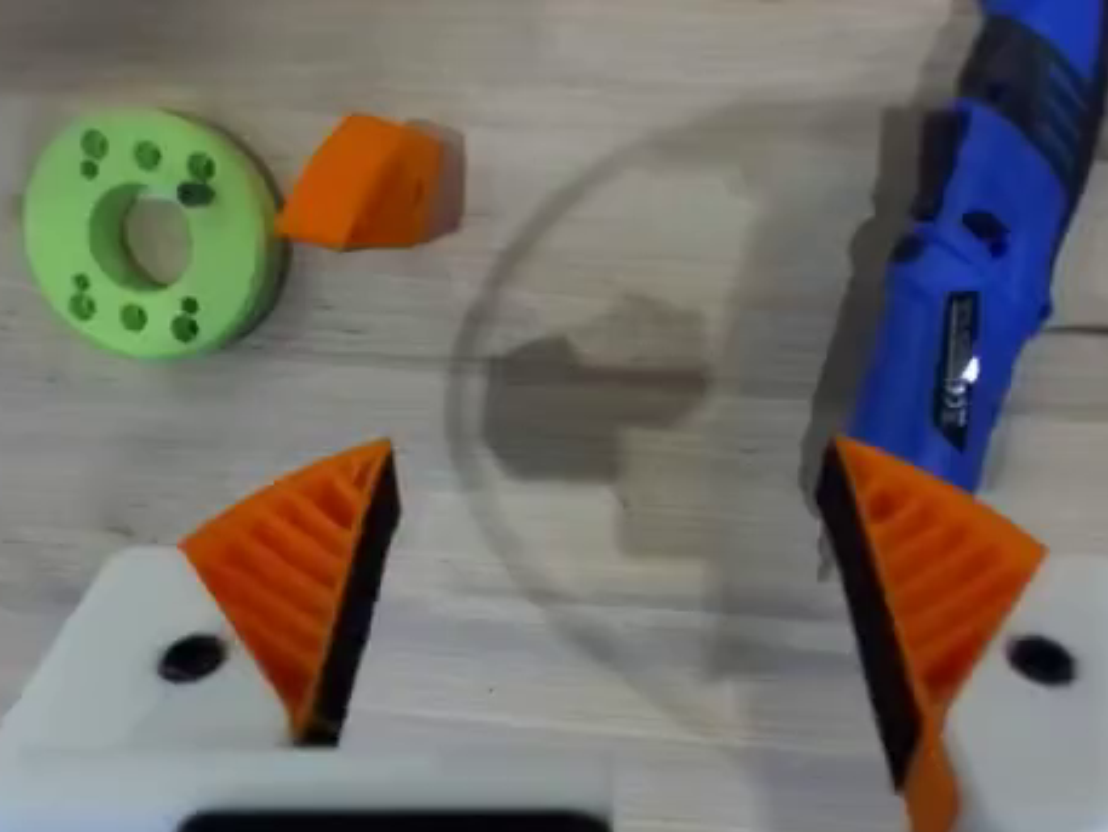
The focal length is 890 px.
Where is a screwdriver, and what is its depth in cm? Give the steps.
Position in the image: (992, 268)
Edge pixels: (910, 210), (1058, 250)
Apparent span = sqrt((1058 - 910)^2 + (250 - 210)^2) = 153 px
Physical span: about 4.7 cm
Distance from the camera = focal length * physical span / apparent span = 890 * 4.7 / 153 = 27.3 cm
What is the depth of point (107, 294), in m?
0.319
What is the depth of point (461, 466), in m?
0.347
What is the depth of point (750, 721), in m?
0.362
